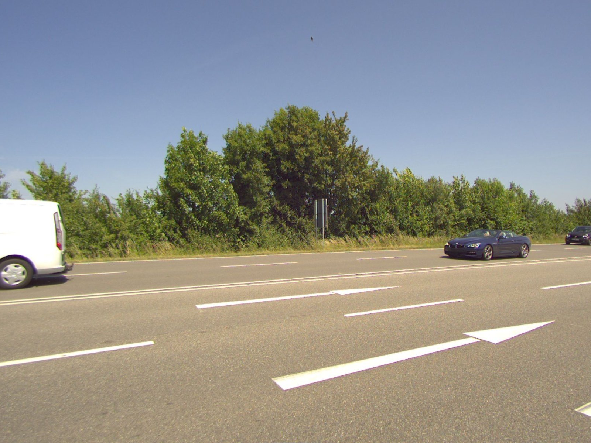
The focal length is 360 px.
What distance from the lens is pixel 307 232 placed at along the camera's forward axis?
77.8 ft

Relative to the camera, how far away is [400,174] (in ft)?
102

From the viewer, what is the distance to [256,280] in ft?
30.2

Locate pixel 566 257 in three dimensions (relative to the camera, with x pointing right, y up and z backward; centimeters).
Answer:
(1205, -152, -1621)

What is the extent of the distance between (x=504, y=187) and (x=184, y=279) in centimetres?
4166

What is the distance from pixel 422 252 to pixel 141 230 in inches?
584

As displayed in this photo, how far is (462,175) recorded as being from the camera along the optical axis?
108 feet

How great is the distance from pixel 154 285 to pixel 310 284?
361 centimetres

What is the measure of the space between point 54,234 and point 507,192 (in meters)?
37.5

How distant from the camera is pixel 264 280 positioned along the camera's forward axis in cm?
936

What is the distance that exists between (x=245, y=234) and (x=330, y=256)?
30.3ft

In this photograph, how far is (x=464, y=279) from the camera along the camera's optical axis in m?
9.76

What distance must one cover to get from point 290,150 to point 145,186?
909cm

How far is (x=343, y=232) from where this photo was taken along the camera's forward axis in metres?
25.7

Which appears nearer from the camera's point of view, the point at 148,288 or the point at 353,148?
the point at 148,288

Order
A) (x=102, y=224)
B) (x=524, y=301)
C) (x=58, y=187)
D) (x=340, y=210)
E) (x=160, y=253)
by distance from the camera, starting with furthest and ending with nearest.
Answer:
(x=340, y=210) → (x=58, y=187) → (x=160, y=253) → (x=102, y=224) → (x=524, y=301)

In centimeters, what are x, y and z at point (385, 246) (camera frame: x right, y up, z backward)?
(548, -147, -2203)

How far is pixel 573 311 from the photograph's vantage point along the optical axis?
637 cm

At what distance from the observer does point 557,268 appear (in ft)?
39.4

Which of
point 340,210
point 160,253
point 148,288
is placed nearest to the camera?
point 148,288

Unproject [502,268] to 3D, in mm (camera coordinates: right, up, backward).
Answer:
(6895, -1495, -12109)

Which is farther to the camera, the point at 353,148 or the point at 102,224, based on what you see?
the point at 353,148

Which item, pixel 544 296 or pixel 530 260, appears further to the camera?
pixel 530 260
